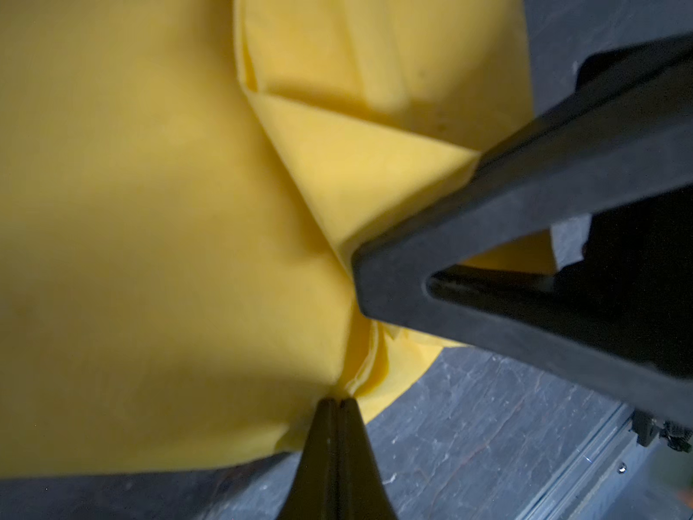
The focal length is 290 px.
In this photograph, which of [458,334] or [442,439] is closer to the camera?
[458,334]

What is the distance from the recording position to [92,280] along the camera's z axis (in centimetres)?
5.9

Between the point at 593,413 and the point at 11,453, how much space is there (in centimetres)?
30.1

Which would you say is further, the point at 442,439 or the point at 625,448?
the point at 625,448

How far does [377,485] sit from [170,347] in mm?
54

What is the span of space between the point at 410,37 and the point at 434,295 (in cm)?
5.9

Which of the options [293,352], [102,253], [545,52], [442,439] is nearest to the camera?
[102,253]

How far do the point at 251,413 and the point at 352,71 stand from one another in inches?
3.35

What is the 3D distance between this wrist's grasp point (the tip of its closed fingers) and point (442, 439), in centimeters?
6.8

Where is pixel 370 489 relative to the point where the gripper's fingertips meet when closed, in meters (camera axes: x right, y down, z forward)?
(0.009, -0.003, -0.033)

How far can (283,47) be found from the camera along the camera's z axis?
0.193 ft

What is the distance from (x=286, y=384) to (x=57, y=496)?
5.5cm

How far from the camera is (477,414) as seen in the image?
14.4 centimetres

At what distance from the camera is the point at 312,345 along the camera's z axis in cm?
8.4

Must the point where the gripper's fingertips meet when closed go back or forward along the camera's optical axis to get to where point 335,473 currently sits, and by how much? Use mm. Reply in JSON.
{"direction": "back", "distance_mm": 27}

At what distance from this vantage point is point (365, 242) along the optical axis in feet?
0.213

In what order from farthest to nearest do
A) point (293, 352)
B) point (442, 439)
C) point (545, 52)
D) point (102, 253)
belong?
1. point (442, 439)
2. point (545, 52)
3. point (293, 352)
4. point (102, 253)

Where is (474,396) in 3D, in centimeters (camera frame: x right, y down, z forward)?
(6.0, 6.0, 14.0)

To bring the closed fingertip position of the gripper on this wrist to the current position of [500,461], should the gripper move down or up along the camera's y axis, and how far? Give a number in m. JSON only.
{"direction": "down", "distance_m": 0.056}

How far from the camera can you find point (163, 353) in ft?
0.218

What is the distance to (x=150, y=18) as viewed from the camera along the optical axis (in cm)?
5.2

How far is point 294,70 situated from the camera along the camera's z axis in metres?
0.061

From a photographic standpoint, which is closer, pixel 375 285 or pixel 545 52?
pixel 375 285

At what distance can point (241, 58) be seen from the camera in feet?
0.181

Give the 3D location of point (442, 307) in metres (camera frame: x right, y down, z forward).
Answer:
(0.020, 0.009, 0.062)

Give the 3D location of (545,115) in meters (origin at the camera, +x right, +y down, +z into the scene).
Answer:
(0.043, -0.029, 0.063)

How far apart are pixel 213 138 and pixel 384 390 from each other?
0.281ft
